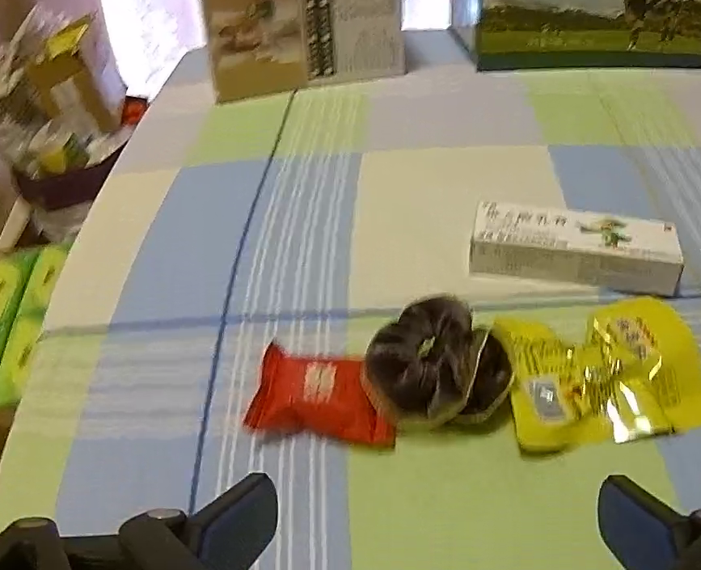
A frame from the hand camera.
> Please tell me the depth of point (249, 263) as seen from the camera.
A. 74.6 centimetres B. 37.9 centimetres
B. 37.9 centimetres
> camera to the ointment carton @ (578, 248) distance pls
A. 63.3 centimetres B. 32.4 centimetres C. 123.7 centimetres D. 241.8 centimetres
B. 32.4 centimetres
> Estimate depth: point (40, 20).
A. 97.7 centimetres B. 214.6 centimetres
A. 97.7 centimetres
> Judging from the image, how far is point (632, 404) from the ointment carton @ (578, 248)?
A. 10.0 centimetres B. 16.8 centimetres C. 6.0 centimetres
A. 10.0 centimetres
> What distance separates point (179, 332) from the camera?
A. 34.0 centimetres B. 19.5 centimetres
A. 34.0 centimetres
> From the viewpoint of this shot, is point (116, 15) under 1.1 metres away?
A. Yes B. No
B. No
